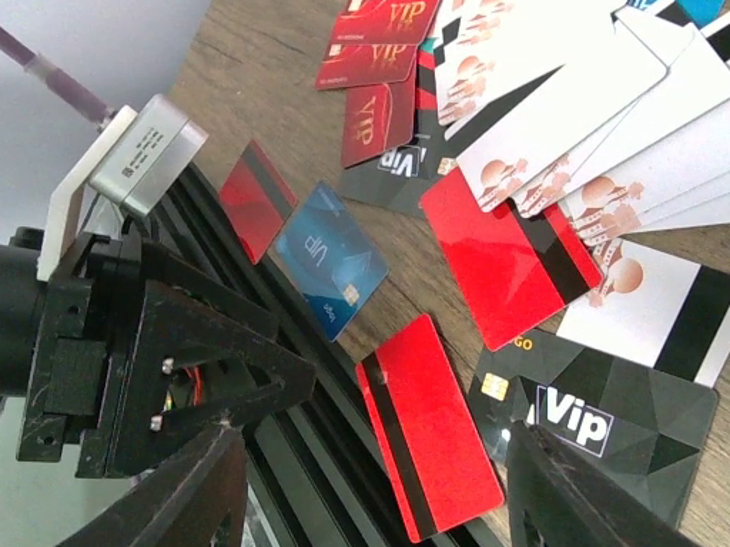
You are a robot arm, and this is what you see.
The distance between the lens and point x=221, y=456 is 7.9 centimetres.
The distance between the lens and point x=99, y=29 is 52.4 centimetres.
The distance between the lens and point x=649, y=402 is 18.4 centimetres.
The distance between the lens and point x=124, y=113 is 19.7 centimetres.
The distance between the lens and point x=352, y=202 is 30.9 centimetres.
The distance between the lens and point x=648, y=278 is 19.2 centimetres.
